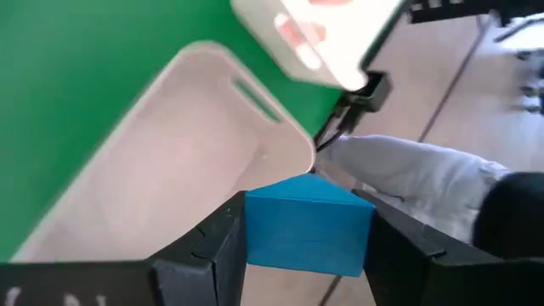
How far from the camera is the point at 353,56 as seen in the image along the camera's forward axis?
0.28 metres

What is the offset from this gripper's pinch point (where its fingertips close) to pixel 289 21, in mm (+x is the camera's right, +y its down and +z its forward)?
(2, -122, 100)

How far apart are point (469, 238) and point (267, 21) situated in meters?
0.47

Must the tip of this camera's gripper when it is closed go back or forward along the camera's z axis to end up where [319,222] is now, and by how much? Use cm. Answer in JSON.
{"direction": "back", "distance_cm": 2.3}

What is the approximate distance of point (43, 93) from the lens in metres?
0.19

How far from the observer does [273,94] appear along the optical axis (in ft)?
0.97

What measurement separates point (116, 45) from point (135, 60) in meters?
0.02

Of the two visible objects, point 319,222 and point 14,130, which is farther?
point 14,130

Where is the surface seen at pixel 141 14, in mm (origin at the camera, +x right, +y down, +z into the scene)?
(-102, -108, 209)

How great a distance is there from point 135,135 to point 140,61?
0.06m

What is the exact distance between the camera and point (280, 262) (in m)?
0.09

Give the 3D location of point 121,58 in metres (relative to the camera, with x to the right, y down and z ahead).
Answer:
(-0.116, -0.075, 0.209)

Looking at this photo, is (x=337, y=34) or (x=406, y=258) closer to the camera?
(x=406, y=258)

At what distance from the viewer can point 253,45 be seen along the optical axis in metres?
0.27

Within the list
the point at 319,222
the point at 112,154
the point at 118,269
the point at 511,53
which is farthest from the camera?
the point at 511,53

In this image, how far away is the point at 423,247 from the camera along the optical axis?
61 millimetres

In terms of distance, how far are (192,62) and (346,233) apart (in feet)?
0.63

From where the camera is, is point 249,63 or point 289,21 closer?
point 289,21

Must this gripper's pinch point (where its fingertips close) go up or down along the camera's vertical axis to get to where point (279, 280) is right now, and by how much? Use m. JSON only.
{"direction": "down", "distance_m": 0.666}

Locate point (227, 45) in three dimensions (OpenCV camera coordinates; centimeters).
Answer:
(-4.3, -10.2, 25.4)

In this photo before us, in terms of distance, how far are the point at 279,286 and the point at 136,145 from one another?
1499 millimetres

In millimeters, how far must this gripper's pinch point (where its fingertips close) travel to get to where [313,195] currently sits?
21

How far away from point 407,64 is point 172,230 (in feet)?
5.52

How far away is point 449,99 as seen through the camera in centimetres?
190.6

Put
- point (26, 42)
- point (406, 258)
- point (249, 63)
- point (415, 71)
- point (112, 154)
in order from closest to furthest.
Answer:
point (406, 258), point (26, 42), point (112, 154), point (249, 63), point (415, 71)

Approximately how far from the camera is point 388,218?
7.6 cm

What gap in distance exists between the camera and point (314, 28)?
230 mm
